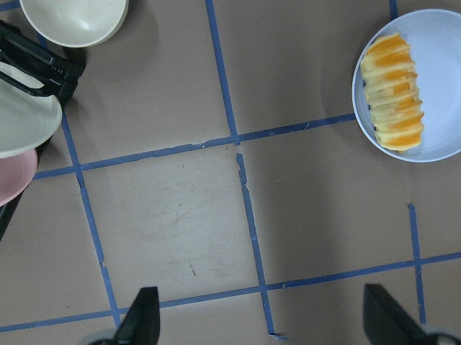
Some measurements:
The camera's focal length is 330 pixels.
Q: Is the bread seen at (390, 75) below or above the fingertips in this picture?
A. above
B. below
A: A. above
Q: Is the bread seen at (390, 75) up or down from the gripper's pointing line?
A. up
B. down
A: A. up
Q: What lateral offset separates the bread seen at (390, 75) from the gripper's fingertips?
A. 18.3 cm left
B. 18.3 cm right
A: B. 18.3 cm right
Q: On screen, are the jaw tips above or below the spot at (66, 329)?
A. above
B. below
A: A. above
